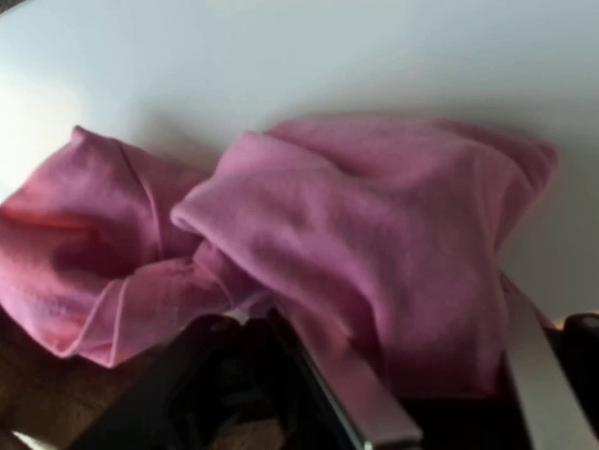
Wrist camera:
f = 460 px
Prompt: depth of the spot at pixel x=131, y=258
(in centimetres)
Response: 14.0

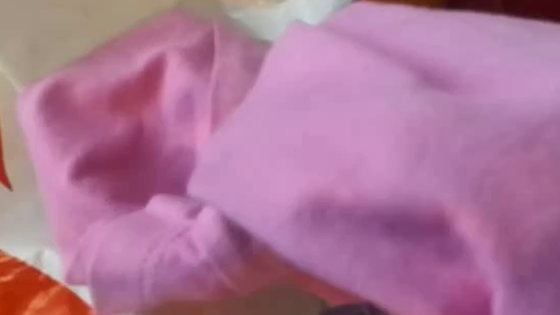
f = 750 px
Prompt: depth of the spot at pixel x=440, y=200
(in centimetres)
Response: 10.9

